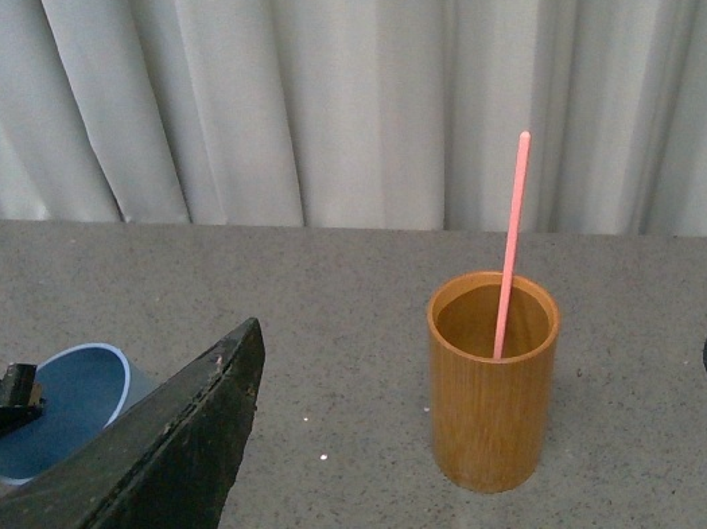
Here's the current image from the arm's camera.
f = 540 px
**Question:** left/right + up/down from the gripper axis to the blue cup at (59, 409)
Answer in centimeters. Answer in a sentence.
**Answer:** The alignment correction needed for the blue cup at (59, 409) in gripper coordinates is 24.1cm left and 20.4cm down.

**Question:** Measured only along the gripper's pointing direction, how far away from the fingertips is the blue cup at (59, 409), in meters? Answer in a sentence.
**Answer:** The remaining forward travel before the fingers are even with the blue cup at (59, 409) is 0.149m.

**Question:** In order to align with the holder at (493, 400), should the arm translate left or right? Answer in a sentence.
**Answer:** To grasp the holder at (493, 400), the jaws have to slide right.

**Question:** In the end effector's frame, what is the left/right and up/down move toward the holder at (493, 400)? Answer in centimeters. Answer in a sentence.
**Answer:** The sideways and vertical offset from the gripper's axis to the holder at (493, 400) is 2.9cm right and 18.1cm down.

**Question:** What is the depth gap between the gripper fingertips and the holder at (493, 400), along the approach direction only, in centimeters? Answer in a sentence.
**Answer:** Along where the gripper points, the separation between its tips and the holder at (493, 400) is 13.9cm.

